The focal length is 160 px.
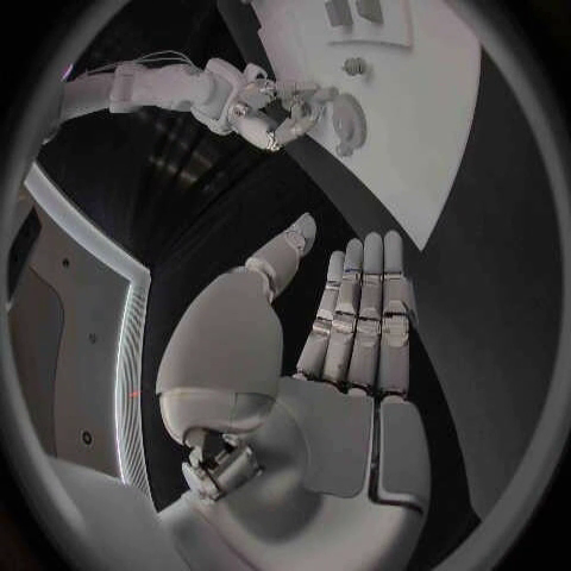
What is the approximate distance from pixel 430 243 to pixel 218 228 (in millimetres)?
1378

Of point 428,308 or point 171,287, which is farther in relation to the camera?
point 171,287

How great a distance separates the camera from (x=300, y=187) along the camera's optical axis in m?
1.061

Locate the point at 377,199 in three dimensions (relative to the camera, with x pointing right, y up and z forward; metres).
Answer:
(0.136, 0.107, 0.211)

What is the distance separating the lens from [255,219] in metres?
1.103

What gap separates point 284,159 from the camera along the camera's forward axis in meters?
1.252

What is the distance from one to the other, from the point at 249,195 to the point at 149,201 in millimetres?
985

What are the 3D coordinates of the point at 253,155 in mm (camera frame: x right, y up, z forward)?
(-319, 970, 1281)

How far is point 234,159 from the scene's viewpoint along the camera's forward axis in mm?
1241

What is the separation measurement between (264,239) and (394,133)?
0.908 metres

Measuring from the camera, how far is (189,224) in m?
1.464

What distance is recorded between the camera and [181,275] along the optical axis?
4.102ft

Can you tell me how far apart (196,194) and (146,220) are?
0.577 meters

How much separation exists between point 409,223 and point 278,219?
93.4cm

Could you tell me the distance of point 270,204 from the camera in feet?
3.616

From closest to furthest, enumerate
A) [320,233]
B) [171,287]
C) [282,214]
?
[320,233] < [282,214] < [171,287]

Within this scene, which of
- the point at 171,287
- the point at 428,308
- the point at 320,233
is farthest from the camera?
the point at 171,287

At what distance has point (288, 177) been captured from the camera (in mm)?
1143

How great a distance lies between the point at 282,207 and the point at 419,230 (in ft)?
3.266

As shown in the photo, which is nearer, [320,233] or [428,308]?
[428,308]

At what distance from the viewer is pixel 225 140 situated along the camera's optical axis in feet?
3.579

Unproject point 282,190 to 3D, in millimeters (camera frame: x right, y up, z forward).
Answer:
(-45, 566, 1110)
